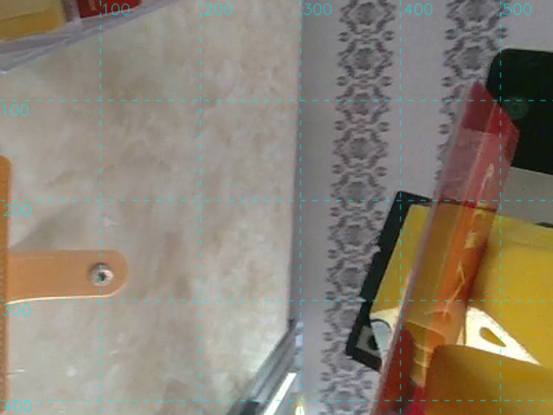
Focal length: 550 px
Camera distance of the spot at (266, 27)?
about 21.1 inches
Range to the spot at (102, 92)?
about 10.6 inches
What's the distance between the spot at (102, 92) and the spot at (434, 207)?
about 8.5 inches
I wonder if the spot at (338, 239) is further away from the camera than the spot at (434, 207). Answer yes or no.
yes
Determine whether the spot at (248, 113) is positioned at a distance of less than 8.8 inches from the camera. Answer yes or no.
no
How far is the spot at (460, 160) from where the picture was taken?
about 3.8 inches
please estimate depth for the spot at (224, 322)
about 19.3 inches
